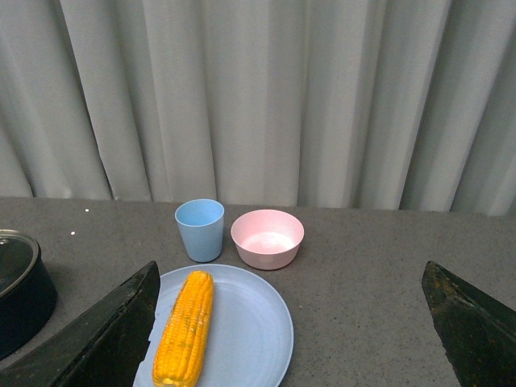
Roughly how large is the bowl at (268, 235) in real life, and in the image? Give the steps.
Real span ≈ 11.3 cm
Edge pixels: (233, 239), (301, 239)
Span in the image = 301 − 233 = 68 px
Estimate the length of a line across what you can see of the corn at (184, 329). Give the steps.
Real span ≈ 4.9 cm
Edge pixels: (165, 326), (207, 334)
Span in the image = √((207 − 165)² + (334 − 326)²) = 43 px
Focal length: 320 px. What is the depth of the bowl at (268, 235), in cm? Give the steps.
Depth = focal length × real span / span in the image = 320 × 11.3 / 68 = 53.2 cm
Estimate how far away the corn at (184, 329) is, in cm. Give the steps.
Depth = focal length × real span / span in the image = 320 × 4.9 / 43 = 36.5 cm
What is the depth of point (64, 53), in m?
0.549
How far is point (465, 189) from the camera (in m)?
0.664
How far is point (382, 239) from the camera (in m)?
0.583
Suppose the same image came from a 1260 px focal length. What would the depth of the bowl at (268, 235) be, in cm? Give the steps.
Depth = focal length × real span / span in the image = 1260 × 11.3 / 68 = 209.4 cm
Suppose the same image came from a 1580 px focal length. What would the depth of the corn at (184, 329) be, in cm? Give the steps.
Depth = focal length × real span / span in the image = 1580 × 4.9 / 43 = 180.0 cm
